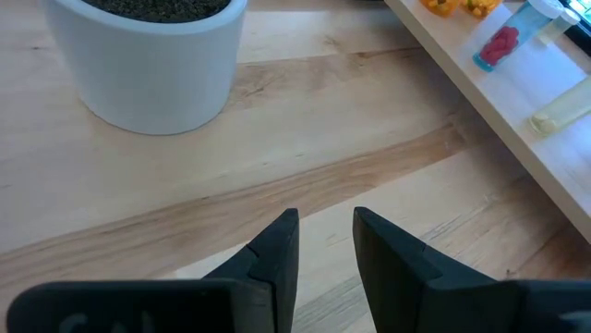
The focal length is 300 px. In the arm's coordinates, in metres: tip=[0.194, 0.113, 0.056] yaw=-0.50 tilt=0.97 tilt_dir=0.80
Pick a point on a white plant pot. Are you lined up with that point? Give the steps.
White plant pot: at (152, 69)
Where the gripper would land if lowered vertically: (274, 266)
Error right in the picture ≈ -0.075 m
Error up in the picture ≈ 0.067 m
Picture right, in the arm's axes = (cos(yaw), sin(yaw)) = (cos(-0.50), sin(-0.50)) = (0.878, -0.479)
Picture up, in the arm's axes = (-sin(yaw), cos(yaw)) = (0.479, 0.878)
Move = error right * picture right + error up * picture up = -0.075 * (0.878, -0.479) + 0.067 * (0.479, 0.878) = (-0.034, 0.095) m
New position = tip + move = (0.194, 0.113) + (-0.034, 0.095) = (0.160, 0.208) m
Distance to move = sqrt((-0.034)^2 + 0.095^2) = 0.101 m
Lined up (within 0.02 m)? 0.101 >= 0.02, so no
